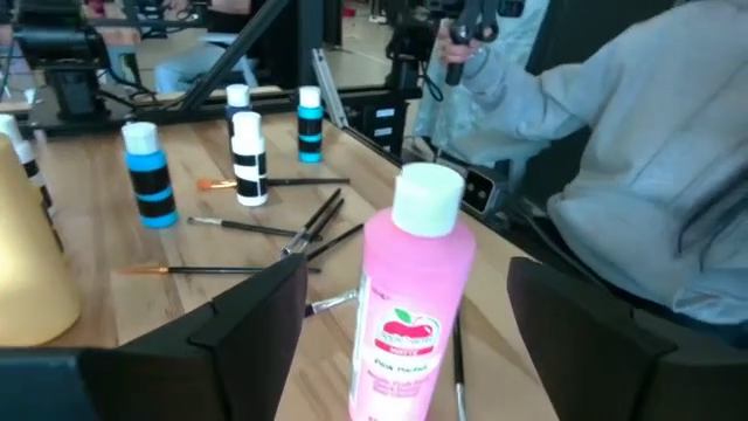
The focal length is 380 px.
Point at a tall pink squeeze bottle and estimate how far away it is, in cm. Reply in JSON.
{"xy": [416, 305], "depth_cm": 15.9}
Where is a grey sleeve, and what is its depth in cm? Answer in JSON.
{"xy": [655, 152], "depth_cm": 44.2}
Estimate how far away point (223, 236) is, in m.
0.377
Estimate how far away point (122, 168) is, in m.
0.474
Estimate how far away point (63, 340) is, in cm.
26.0
